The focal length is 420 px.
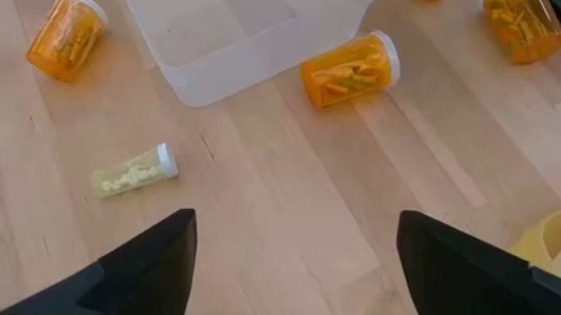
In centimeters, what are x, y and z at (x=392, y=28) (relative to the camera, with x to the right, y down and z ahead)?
(9.9, -11.5, 37.7)

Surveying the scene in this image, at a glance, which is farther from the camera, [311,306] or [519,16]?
[519,16]

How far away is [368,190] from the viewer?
1.015 feet

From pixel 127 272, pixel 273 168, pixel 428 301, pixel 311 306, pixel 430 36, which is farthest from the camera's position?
pixel 430 36

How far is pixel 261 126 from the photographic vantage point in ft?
1.10

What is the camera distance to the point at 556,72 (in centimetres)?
35.5

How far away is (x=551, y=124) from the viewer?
0.33 m

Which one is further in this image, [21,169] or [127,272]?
[21,169]

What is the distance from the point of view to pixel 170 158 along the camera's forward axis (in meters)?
0.31

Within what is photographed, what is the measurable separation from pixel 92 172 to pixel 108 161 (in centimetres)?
1.4

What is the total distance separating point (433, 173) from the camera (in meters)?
0.32

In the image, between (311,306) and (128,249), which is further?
(311,306)

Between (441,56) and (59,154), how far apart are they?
0.33 m

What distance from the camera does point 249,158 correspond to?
322 millimetres

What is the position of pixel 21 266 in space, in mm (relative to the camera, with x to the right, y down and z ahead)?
(-189, 80, 287)

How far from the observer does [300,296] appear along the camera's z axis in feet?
0.91

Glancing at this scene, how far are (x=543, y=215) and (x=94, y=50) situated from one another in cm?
39.5

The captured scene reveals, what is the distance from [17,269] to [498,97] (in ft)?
1.29

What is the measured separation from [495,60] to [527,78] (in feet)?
0.09

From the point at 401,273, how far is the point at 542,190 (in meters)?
0.12

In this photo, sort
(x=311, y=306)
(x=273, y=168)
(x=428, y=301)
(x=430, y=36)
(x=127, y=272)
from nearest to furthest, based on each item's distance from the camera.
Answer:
(x=127, y=272) → (x=428, y=301) → (x=311, y=306) → (x=273, y=168) → (x=430, y=36)

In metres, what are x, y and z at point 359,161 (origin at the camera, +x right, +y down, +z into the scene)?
(0.059, 0.004, 0.319)

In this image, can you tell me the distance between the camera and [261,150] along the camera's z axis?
324mm
